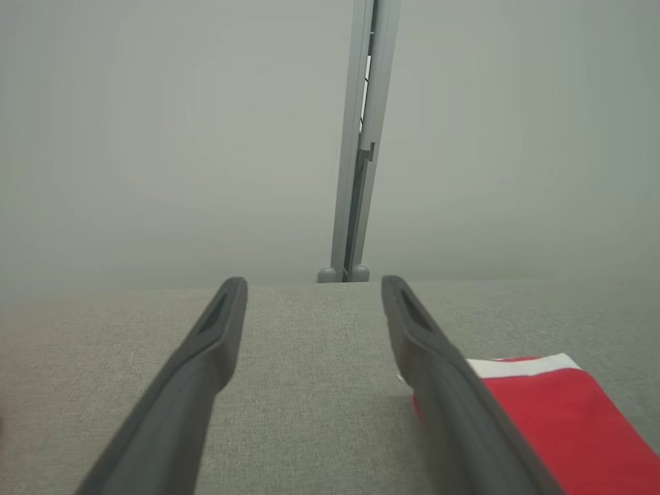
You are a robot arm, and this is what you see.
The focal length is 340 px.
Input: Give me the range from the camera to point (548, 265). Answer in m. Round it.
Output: 0.81 m, roughly.
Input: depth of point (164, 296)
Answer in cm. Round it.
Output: I'd say 39 cm.
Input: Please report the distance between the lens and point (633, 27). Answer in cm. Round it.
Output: Around 60 cm.
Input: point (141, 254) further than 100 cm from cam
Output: no
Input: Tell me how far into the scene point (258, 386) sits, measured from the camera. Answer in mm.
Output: It's roughly 263 mm from the lens.
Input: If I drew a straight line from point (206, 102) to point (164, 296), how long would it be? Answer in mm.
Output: Around 340 mm.
